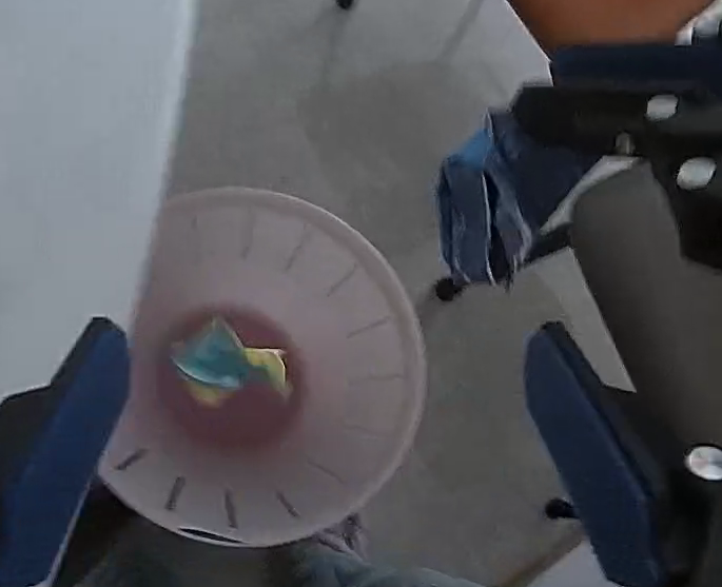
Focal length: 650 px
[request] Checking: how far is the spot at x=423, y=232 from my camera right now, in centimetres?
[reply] roughly 106.6 centimetres
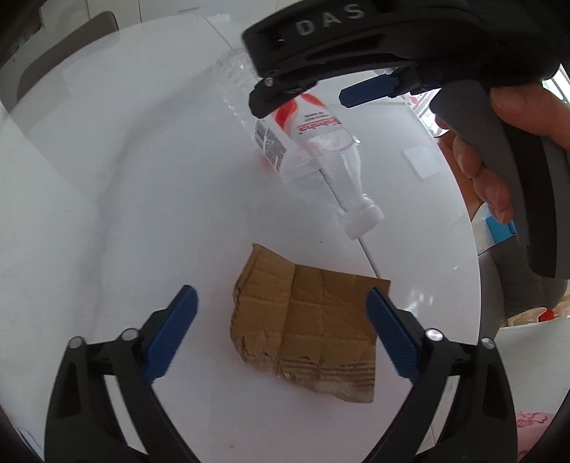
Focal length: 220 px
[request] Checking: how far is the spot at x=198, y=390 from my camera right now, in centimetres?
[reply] roughly 11.2 centimetres
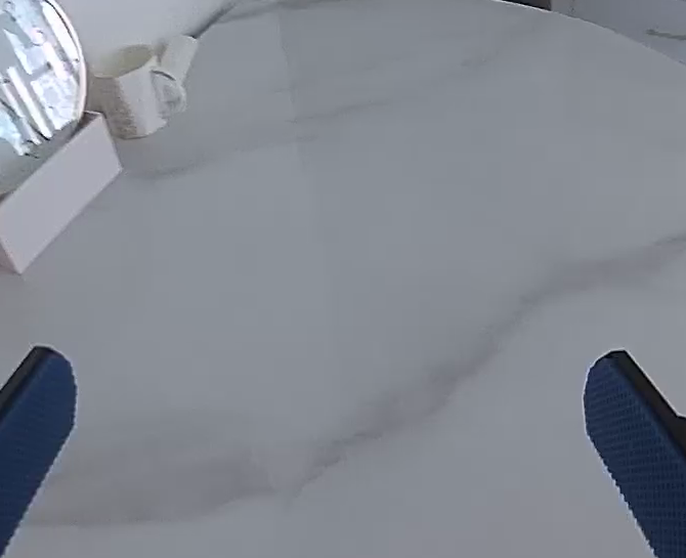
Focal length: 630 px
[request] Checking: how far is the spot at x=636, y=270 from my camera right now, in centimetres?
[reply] roughly 51.8 centimetres
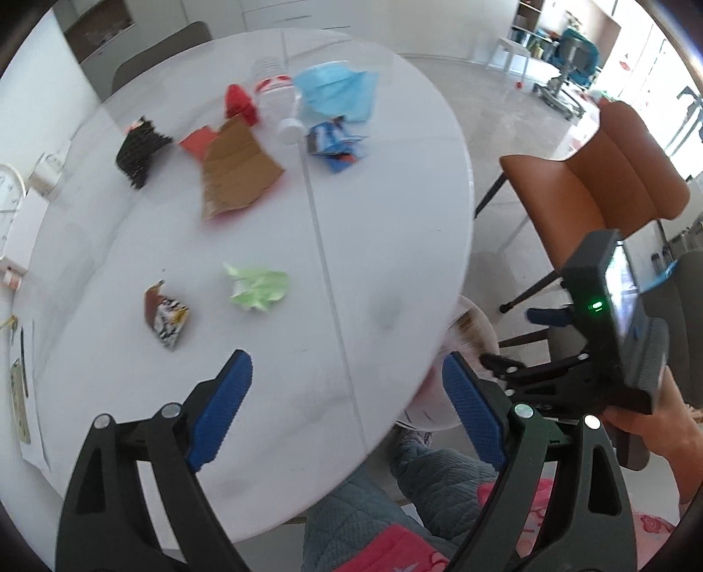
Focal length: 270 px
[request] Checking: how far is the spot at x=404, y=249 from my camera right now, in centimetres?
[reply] roughly 25.1 centimetres
